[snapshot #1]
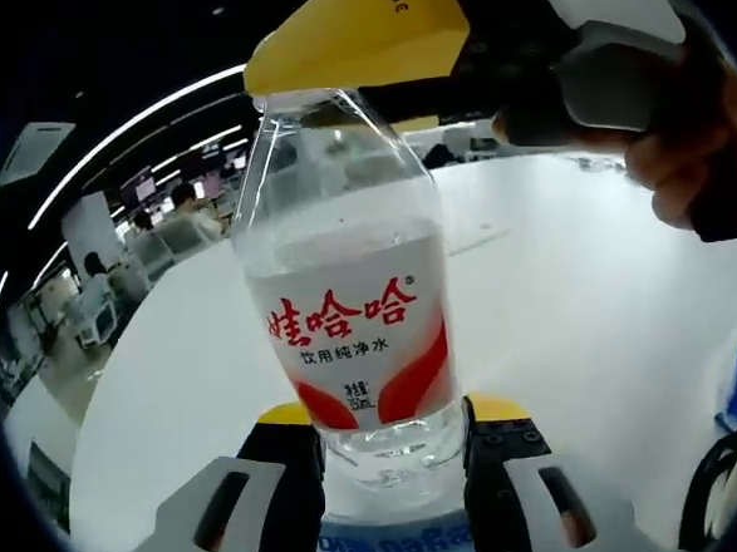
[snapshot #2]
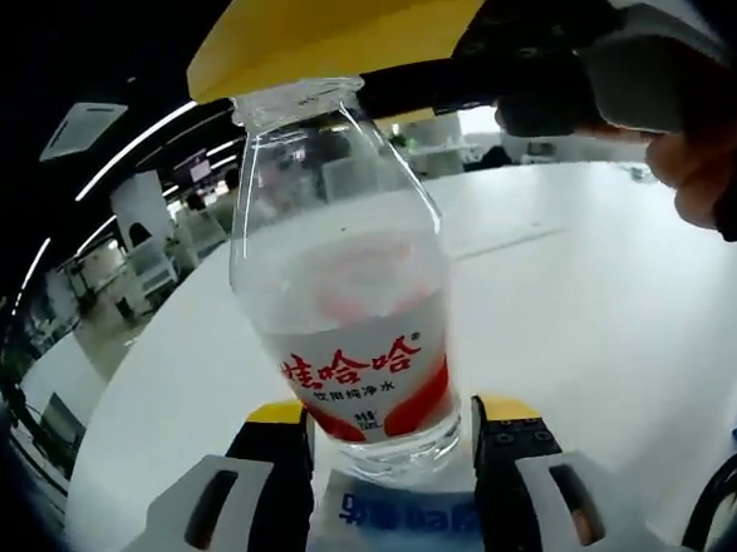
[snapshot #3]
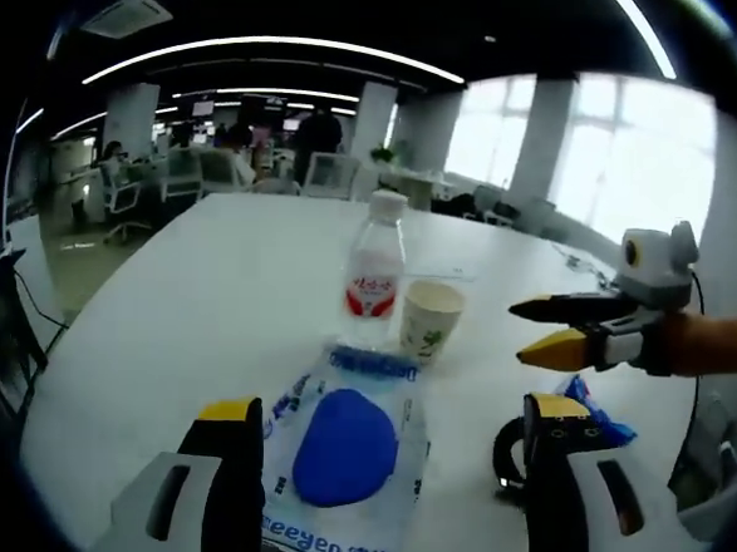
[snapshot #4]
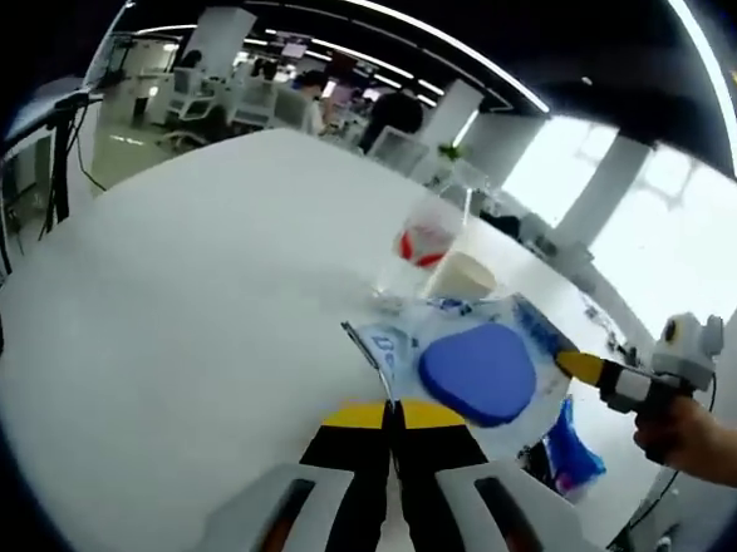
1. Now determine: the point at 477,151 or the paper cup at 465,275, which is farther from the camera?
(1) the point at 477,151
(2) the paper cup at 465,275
1
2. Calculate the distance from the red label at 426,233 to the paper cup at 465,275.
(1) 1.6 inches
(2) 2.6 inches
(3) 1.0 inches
2
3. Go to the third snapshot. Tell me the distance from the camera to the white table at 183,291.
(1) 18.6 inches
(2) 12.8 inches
2
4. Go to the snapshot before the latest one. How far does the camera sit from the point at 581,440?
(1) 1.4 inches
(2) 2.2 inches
2
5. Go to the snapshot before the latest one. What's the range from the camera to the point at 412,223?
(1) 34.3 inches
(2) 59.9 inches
1
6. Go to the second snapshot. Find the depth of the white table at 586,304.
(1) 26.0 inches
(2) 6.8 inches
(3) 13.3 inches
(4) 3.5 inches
2
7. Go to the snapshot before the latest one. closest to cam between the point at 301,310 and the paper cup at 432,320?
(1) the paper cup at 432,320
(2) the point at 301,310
1
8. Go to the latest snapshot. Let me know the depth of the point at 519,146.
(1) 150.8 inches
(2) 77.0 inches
1
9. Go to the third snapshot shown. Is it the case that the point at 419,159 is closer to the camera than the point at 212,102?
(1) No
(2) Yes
1
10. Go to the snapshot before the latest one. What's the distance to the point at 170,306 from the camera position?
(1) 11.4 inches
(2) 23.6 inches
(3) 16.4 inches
1
